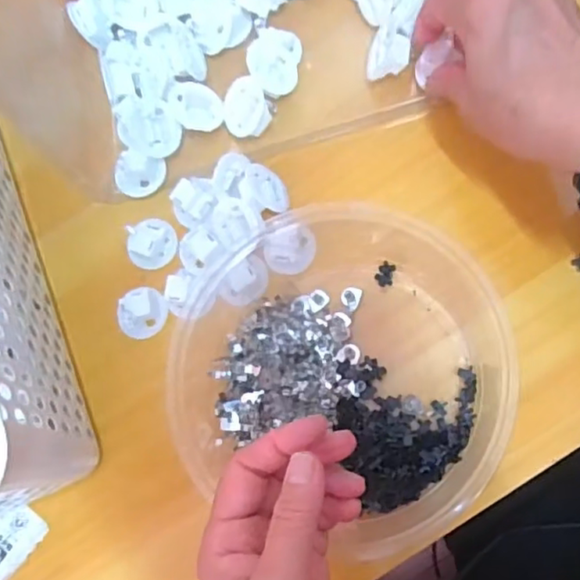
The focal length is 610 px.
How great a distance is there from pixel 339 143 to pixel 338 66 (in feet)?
0.164

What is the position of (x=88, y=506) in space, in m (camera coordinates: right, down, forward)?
(-0.124, 0.137, 0.375)

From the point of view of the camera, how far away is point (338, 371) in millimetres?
358

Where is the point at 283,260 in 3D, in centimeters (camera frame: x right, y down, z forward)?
(-0.2, -1.4, 38.5)

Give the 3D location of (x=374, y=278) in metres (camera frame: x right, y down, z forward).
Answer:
(0.053, -0.004, 0.372)

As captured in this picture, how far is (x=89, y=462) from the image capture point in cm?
36.3

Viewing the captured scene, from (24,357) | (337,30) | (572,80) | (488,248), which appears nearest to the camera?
(572,80)

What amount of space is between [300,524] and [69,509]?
203 millimetres

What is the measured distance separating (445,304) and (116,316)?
0.205 metres

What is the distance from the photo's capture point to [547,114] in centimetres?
28.5

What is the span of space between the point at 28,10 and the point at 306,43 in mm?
172

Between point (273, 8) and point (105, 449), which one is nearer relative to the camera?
point (105, 449)

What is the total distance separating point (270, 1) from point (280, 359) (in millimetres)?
231

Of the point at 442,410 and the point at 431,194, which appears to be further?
the point at 431,194

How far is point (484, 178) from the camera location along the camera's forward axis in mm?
372

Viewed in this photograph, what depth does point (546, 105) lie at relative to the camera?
0.285 m

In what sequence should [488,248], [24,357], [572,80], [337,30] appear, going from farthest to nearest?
[337,30] → [488,248] → [24,357] → [572,80]

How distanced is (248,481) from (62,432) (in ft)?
0.422

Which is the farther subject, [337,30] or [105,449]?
[337,30]

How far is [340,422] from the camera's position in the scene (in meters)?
0.346

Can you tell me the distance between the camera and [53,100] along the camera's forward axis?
17.54 inches

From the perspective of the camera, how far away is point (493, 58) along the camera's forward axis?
0.997ft

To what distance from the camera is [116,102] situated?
1.408 feet
